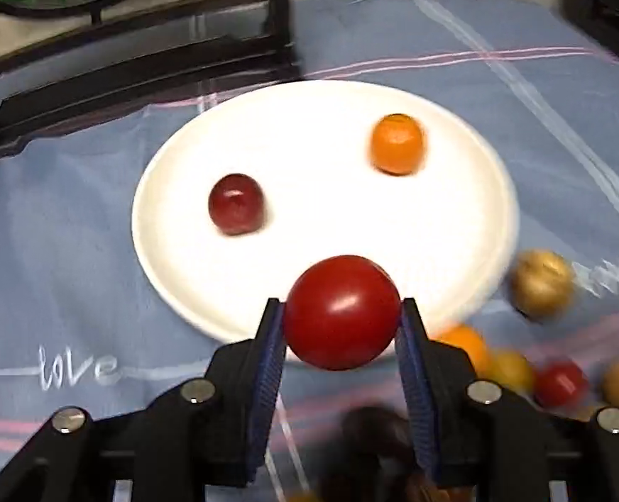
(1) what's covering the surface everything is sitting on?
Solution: blue cloth with pink and white stripes
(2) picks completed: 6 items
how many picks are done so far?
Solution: 6 items have been picked so far.
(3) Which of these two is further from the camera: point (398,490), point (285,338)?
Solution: Point (398,490).
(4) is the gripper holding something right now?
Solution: Yes, it has a shiny red round item between its fingers.
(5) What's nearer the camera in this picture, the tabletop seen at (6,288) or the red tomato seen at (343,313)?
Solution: The red tomato.
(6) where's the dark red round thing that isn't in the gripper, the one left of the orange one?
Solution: on the white plate
